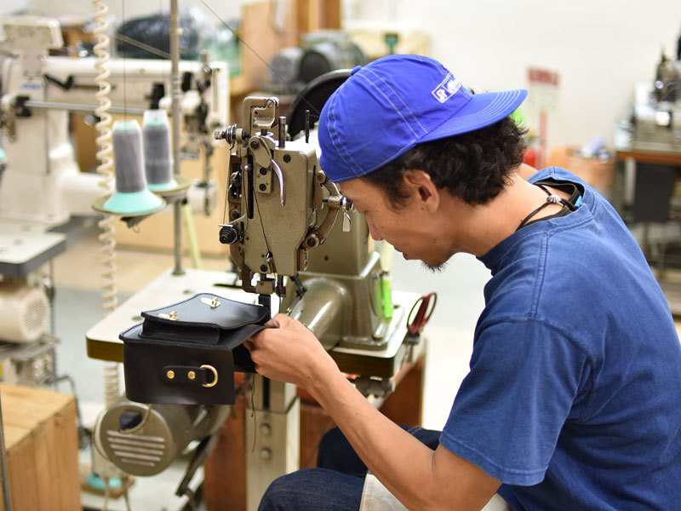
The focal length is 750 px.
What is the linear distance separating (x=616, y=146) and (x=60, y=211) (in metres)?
2.43

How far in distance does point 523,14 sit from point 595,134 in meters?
0.93

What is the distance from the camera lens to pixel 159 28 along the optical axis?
3701 mm

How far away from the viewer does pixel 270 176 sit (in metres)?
1.26

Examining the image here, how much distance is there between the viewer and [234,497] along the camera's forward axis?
6.89 ft

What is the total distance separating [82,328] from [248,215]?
7.12 feet

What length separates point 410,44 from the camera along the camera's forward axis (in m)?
4.77

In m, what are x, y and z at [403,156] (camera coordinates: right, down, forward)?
(0.09, -0.14, 1.03)

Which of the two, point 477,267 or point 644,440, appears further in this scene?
point 477,267

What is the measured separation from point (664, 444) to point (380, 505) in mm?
419

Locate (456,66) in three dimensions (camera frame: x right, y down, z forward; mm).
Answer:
(821, -1338, 5312)

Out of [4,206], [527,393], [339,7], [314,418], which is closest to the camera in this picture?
[527,393]

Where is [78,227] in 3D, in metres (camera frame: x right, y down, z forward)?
(-1.50, -0.16, 4.31)

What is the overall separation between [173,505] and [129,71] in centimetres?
128

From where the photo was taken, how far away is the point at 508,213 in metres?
1.07

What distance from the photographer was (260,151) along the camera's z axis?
126 cm

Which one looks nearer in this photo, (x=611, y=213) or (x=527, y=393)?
(x=527, y=393)

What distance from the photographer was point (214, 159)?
12.3ft

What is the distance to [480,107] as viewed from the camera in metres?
1.07

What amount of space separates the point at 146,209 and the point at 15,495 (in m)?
0.70

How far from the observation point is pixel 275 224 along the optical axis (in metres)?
1.31

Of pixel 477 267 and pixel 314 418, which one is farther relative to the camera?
pixel 477 267

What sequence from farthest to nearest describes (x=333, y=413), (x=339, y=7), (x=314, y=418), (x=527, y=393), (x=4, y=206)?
(x=339, y=7) > (x=4, y=206) > (x=314, y=418) > (x=333, y=413) > (x=527, y=393)
